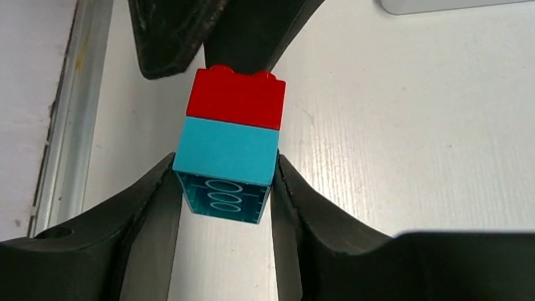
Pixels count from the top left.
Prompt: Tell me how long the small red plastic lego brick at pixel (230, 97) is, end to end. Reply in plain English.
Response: I'd put the small red plastic lego brick at pixel (230, 97) at 3 cm.

